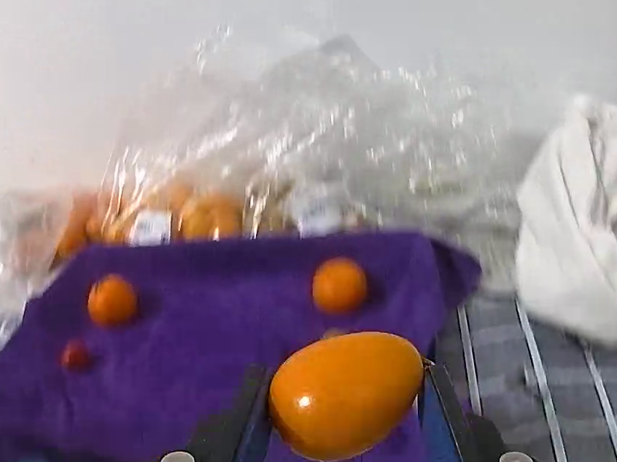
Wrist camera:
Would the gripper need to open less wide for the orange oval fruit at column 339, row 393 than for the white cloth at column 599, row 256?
yes
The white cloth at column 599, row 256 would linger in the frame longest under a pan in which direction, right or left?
right
